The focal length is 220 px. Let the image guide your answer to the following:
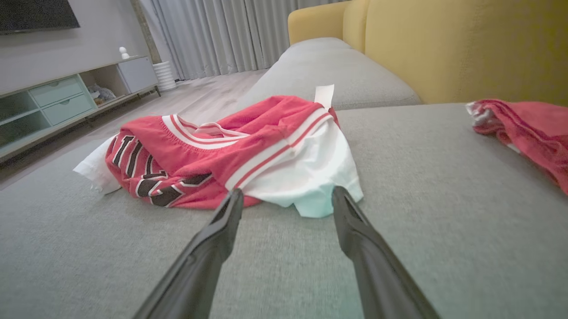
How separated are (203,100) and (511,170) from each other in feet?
8.093

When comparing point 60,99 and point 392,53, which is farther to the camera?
point 60,99

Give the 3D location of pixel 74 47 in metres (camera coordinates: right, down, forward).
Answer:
(-2.095, -1.299, 2.070)

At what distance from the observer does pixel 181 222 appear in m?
0.219

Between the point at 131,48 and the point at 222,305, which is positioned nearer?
the point at 222,305

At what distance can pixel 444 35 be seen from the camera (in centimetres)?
49.9

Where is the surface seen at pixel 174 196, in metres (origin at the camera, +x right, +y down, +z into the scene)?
(-0.119, 0.021, 0.235)

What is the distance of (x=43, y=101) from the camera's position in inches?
61.34

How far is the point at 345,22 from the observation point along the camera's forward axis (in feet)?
7.063

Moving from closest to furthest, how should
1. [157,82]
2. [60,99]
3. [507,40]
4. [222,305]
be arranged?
[222,305] < [507,40] < [60,99] < [157,82]

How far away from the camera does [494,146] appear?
0.818ft

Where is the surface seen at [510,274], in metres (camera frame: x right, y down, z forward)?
(0.151, 0.065, 0.139)

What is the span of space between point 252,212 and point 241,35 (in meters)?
3.785

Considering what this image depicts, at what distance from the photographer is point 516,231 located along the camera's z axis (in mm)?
161

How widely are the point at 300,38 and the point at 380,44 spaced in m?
1.778

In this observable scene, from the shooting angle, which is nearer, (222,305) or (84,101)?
(222,305)

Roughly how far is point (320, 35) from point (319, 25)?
9.1cm

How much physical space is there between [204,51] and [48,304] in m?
4.022

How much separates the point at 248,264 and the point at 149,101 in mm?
3174

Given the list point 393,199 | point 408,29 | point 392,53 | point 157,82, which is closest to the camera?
point 393,199

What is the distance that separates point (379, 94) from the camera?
1.900ft

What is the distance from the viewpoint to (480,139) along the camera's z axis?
26.4 cm

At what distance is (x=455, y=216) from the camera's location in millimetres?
179
